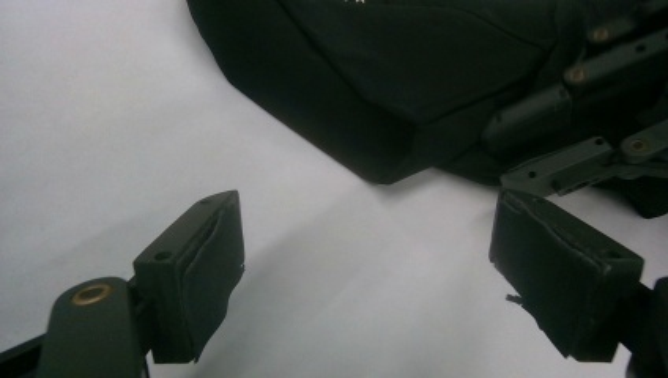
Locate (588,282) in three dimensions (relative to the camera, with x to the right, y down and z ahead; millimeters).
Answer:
(49, 18, 65)

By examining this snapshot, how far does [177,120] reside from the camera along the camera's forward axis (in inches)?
5.87

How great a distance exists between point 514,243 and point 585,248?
0.020 meters

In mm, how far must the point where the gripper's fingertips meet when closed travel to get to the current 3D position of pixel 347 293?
39

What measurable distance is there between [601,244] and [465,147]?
107mm

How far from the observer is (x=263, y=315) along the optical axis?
0.398ft

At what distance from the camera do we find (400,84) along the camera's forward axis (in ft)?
0.559

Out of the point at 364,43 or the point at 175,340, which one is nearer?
the point at 175,340

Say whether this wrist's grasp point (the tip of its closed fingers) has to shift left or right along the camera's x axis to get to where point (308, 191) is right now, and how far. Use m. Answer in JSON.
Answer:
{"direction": "left", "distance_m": 0.021}

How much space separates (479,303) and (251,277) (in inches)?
3.81

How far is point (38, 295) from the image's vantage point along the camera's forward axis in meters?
0.106

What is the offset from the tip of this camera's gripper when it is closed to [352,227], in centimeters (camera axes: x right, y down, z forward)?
(-0.2, 0.9, 3.4)

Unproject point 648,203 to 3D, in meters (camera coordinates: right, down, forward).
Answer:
(0.180, 0.008, 0.194)

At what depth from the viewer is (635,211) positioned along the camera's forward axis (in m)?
0.202

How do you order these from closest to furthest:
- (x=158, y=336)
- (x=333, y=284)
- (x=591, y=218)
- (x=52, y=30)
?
(x=158, y=336) < (x=333, y=284) < (x=52, y=30) < (x=591, y=218)

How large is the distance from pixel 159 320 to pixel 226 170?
0.283ft

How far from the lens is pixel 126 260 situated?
118 millimetres

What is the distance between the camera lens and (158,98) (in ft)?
0.498

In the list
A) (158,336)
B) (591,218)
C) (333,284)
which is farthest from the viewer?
(591,218)

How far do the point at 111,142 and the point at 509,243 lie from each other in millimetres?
147

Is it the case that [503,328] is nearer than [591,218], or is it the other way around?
[503,328]

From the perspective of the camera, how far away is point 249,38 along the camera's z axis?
17.2 cm

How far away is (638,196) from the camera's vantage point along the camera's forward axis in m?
0.194

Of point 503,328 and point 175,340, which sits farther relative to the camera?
point 503,328

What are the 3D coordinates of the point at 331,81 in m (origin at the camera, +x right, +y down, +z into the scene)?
(-0.001, -0.054, 0.170)

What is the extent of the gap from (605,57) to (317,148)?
13.4 centimetres

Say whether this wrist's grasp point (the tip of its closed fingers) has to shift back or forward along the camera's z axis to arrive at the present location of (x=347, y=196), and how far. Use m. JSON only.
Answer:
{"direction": "forward", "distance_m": 0.041}
